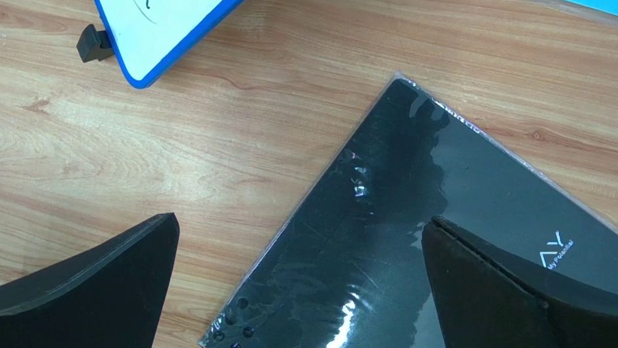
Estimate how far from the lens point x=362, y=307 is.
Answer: 29.8 cm
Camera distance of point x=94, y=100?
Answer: 31.5 cm
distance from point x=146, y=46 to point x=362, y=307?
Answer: 22.4 cm
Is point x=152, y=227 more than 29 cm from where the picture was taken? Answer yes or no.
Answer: No
